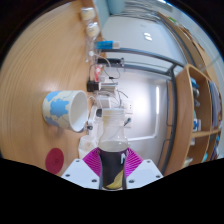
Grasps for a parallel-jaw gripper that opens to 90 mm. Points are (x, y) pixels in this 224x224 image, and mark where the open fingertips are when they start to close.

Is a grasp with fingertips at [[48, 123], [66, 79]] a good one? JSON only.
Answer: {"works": false, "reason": "slips"}

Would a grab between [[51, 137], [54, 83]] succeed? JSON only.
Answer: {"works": false, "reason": "slips"}

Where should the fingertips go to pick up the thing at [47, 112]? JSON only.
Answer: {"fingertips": [[63, 132], [65, 87]]}

